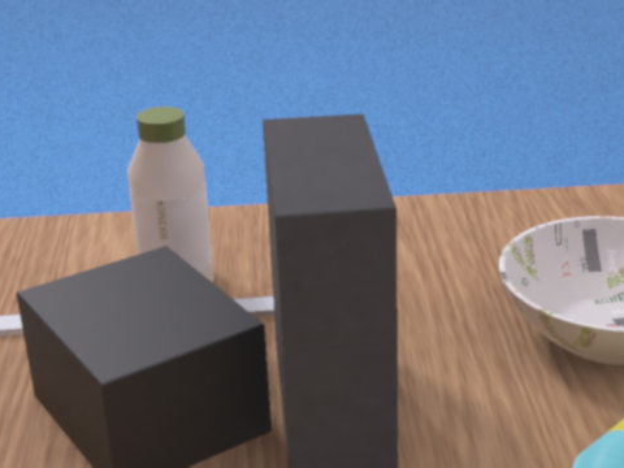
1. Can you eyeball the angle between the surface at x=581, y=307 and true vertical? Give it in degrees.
Approx. 89°
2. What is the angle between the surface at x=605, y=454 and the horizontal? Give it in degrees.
Approx. 30°
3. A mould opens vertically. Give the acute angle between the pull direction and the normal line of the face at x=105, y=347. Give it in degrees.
Approx. 0°
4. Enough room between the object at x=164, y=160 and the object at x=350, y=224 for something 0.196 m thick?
No
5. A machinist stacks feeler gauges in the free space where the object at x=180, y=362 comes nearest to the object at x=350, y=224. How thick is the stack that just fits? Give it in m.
Approx. 0.007 m
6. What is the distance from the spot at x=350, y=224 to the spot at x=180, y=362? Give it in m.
Approx. 0.119 m
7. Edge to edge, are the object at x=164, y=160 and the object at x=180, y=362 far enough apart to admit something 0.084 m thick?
No
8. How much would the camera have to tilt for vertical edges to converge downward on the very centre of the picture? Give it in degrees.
Approx. 63°
